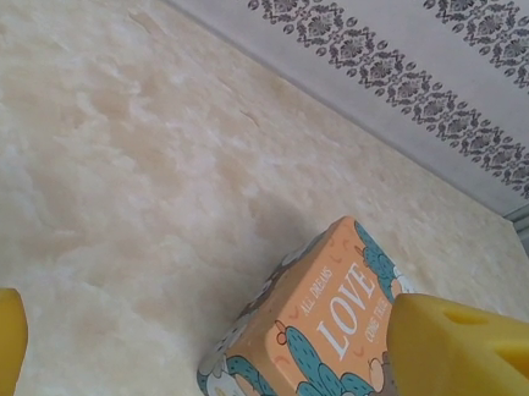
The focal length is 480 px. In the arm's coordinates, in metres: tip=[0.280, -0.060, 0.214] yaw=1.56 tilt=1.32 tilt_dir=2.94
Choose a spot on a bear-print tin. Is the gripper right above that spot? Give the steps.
Bear-print tin: at (323, 357)
Going straight down, the gripper lands: below the image
Gap right in the image ≈ 0.178 m
Gap up in the image ≈ 0.072 m
Image right, in the arm's axes = (cos(yaw), sin(yaw)) = (cos(1.56), sin(1.56)) = (0.011, 1.000)
Image up, in the arm's axes = (-sin(yaw), cos(yaw)) = (-1.000, 0.011)
Move = gap right × image right + gap up × image up = 0.178 × (0.011, 1.000) + 0.072 × (-1.000, 0.011) = (-0.070, 0.179) m
Target = tip + move = (0.280, -0.060) + (-0.070, 0.179) = (0.210, 0.119) m
Distance to move = √((-0.070)² + 0.179²) = 0.192 m
Lined up (within 0.02 m)? 0.192 ≥ 0.02, so no
